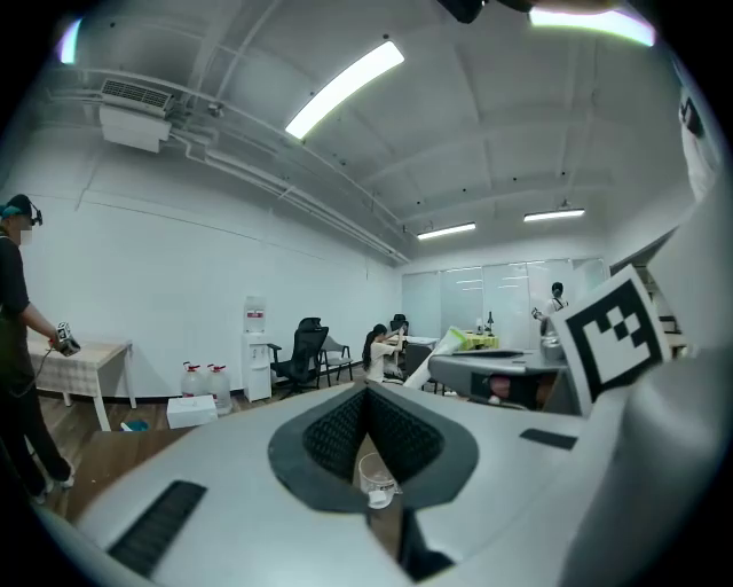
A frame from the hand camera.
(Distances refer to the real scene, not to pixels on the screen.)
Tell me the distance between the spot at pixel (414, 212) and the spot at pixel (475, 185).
approximately 1.69 m

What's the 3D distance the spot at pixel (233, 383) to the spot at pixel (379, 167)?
approximately 4.64 m

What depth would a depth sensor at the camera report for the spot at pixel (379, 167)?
approximately 3.10 m

